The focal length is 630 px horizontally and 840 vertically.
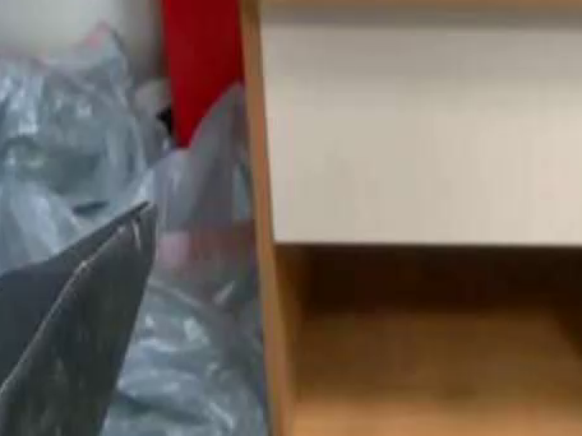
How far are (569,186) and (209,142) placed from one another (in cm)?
41.9

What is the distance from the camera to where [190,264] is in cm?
67.7

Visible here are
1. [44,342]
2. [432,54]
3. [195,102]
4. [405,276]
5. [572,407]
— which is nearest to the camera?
[44,342]

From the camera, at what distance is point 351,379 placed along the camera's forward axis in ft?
2.24

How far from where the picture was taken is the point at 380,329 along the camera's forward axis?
2.401 ft

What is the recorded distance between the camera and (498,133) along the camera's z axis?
429 millimetres

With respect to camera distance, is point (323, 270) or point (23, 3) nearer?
point (323, 270)

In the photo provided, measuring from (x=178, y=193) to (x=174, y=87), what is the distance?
0.871 ft

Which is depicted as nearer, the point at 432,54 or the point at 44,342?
the point at 44,342

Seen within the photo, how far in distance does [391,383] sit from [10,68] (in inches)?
22.02

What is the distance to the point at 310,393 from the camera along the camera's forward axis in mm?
674

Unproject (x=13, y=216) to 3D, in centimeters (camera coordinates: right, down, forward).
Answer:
(-23.6, -0.1, 56.1)

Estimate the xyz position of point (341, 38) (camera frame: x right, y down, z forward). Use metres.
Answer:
(0.034, -0.088, 0.408)

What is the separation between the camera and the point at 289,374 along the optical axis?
609 millimetres

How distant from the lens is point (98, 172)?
83.0 cm

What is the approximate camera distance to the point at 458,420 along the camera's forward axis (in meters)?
0.64

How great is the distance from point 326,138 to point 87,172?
0.47 meters
